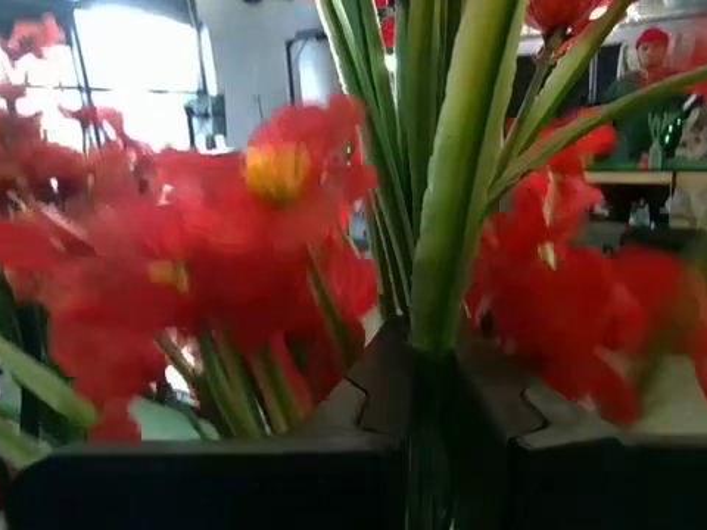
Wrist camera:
depth separation pixel x=335, y=396 to pixel x=315, y=189 = 1.5 inches
3D distance between pixel x=315, y=189 and pixel x=335, y=396 = 2.0 inches
3D dist pixel x=304, y=383 to pixel x=366, y=72 = 3.0 inches
pixel x=366, y=72 vs pixel x=304, y=383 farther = pixel x=304, y=383
pixel x=287, y=277 camera depth = 4.4 inches
pixel x=249, y=246 distance from viewpoint = 4.2 inches
pixel x=348, y=358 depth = 4.6 inches
Euclidean pixel x=287, y=277–pixel x=348, y=358 = 1.0 inches
